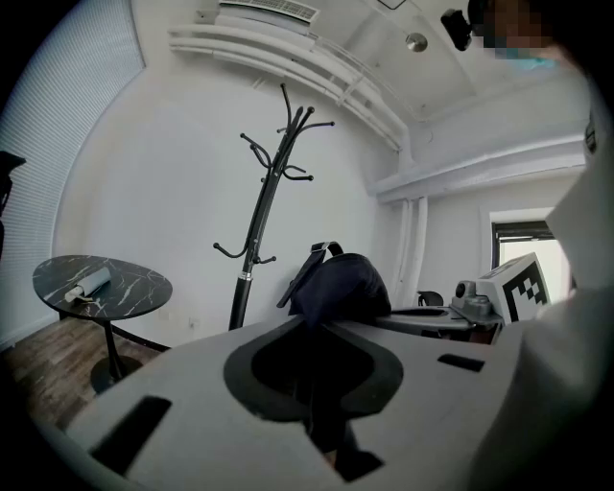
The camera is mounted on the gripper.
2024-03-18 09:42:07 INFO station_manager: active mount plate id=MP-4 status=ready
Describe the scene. This is a wide-angle view of a white-walled room with pipes running along the top of the wall and a blind on the left. A black stand with curved hooks rises behind a dark bag, and a round, dark marble-patterned table stands to the left. On the right there is a white object with a black-and-white square marker, with a window behind it.
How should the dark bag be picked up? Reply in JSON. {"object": "dark bag", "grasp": "top strap", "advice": "Grip the strap firmly and lift slowly straight up, keeping it clear of nearby items."}
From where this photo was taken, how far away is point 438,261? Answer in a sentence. Looking through the camera, point 438,261 is about 1098 mm away.
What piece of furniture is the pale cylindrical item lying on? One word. Table
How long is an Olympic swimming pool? 50 metres
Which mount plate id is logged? The logged mount plate id is MP-4.
